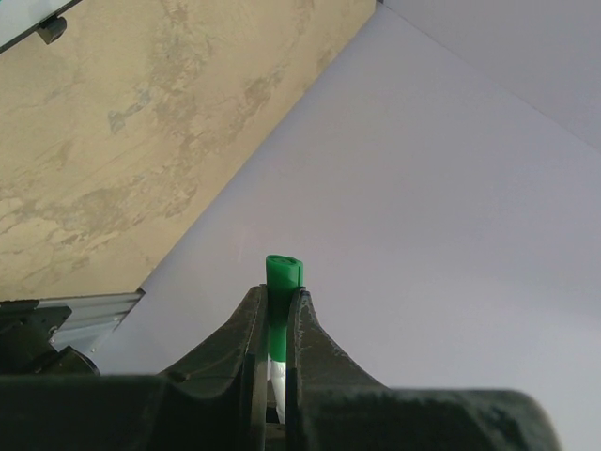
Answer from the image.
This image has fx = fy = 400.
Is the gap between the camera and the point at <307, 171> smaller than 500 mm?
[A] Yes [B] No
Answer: B
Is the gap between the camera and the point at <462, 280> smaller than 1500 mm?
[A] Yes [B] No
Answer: A
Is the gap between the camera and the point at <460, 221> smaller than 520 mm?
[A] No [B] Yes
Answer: A
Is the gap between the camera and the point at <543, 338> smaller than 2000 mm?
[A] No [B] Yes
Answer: B
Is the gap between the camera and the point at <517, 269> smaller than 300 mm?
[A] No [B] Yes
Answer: A
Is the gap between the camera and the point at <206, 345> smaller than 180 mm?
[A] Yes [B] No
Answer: A
